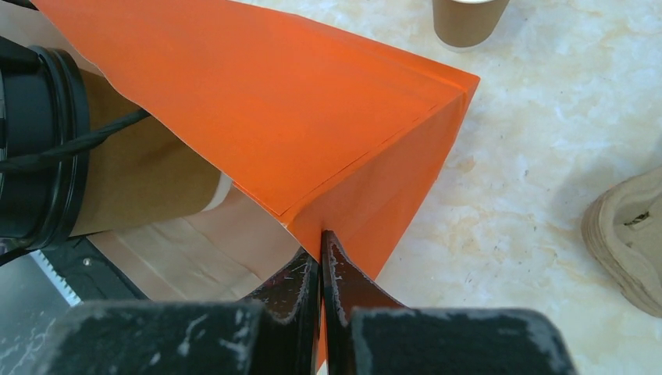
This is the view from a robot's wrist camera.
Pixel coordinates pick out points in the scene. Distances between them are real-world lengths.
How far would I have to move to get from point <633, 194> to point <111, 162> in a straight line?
About 0.337 meters.

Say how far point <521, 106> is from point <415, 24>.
About 0.158 meters.

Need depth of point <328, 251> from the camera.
About 0.114 meters.

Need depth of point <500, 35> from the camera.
About 0.381 meters.

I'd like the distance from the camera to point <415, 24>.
About 0.408 meters.

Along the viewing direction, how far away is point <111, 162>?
About 0.140 meters.

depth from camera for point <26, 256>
About 0.444 meters.

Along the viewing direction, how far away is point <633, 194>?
About 0.250 meters.

